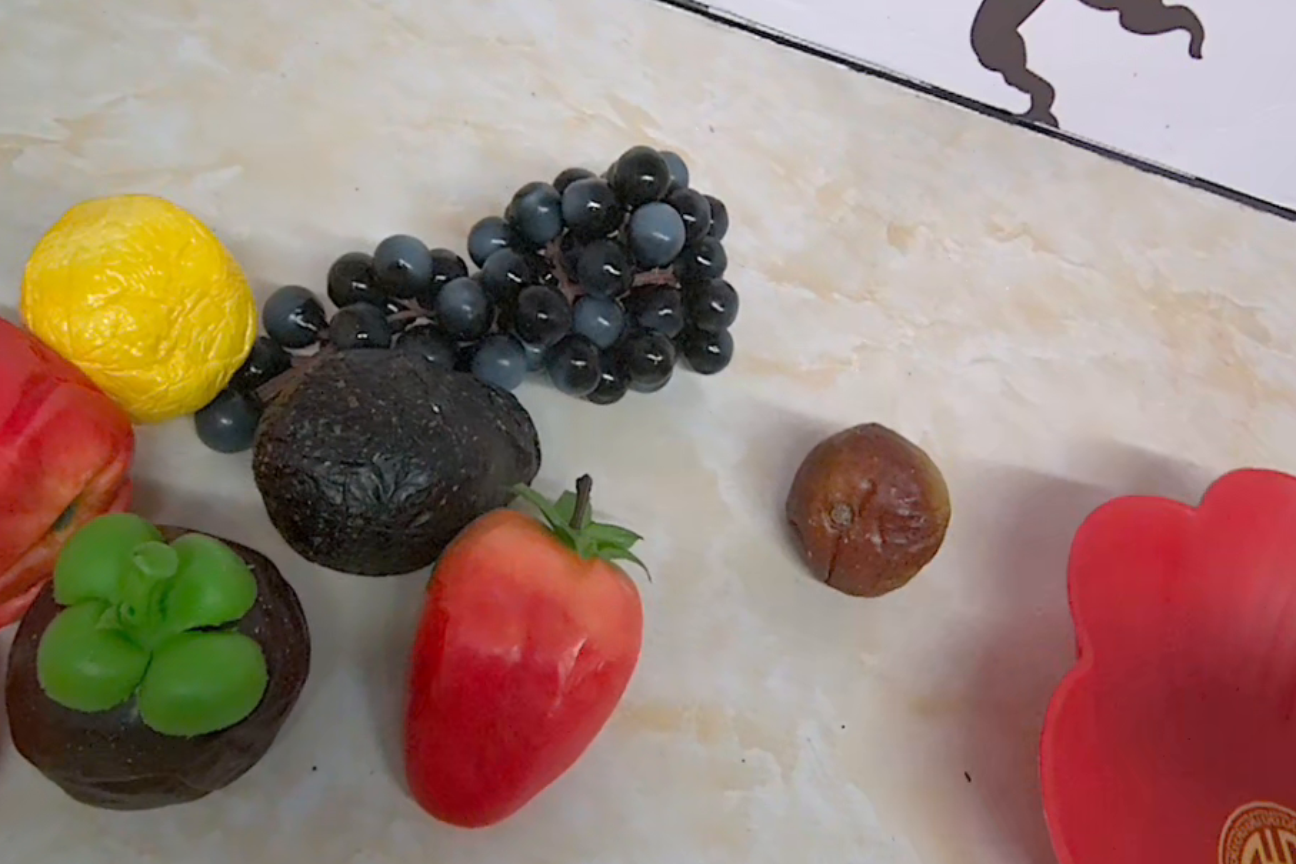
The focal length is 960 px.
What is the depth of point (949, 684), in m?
0.321
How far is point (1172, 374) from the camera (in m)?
0.452
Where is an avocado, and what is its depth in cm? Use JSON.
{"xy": [392, 463], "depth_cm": 24.1}
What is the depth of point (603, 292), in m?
0.304
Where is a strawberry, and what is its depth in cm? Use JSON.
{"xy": [526, 670], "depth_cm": 23.5}
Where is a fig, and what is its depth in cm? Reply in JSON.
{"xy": [868, 504], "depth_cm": 29.8}
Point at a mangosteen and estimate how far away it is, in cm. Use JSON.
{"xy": [159, 670], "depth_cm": 19.5}
